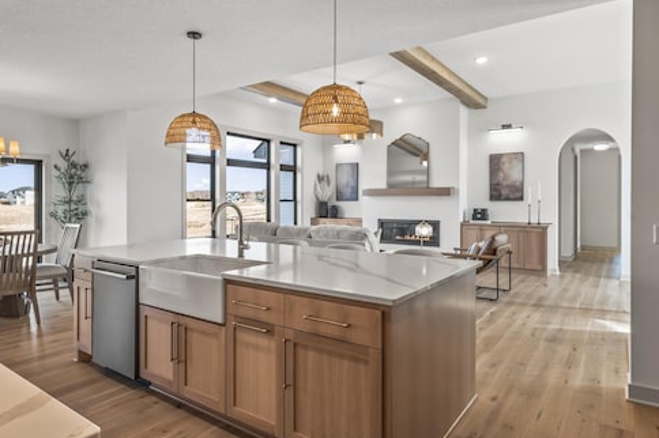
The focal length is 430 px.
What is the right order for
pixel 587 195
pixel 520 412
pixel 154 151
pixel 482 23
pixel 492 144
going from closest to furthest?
1. pixel 520 412
2. pixel 482 23
3. pixel 154 151
4. pixel 492 144
5. pixel 587 195

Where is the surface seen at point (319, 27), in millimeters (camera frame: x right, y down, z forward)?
(-77, -1459, 3225)

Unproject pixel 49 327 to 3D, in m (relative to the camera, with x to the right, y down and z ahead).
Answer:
(-2.71, 1.04, 4.26)

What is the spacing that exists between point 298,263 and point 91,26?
7.81ft

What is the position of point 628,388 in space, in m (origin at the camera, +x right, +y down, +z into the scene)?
(1.83, 1.03, 2.69)

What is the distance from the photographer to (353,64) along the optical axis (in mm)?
5482

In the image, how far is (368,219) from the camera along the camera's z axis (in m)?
8.68

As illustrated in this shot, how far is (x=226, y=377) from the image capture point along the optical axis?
231 centimetres

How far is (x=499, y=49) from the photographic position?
5066 millimetres

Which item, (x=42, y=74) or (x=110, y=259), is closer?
(x=110, y=259)

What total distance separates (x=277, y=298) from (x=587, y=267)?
763 cm

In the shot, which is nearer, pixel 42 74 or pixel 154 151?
pixel 42 74

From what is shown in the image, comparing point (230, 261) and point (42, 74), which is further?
point (42, 74)

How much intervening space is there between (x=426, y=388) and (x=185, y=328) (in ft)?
4.48

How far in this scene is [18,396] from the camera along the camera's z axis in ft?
2.75

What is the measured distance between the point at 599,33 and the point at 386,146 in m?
4.37

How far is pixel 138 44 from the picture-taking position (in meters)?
3.55

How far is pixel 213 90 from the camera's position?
17.1 feet

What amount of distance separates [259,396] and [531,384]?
1.88 m

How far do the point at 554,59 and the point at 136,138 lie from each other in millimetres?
5743

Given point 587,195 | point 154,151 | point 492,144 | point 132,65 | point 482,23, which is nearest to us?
point 482,23

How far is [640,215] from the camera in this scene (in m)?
2.62

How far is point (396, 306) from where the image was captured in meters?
1.76
